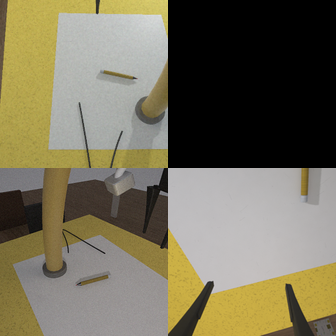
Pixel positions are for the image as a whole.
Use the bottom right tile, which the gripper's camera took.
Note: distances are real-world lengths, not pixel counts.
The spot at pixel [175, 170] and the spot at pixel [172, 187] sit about 3 centimeters from each other.
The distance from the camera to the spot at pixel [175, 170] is 30 centimeters.
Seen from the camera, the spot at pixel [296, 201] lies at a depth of 30 centimeters.
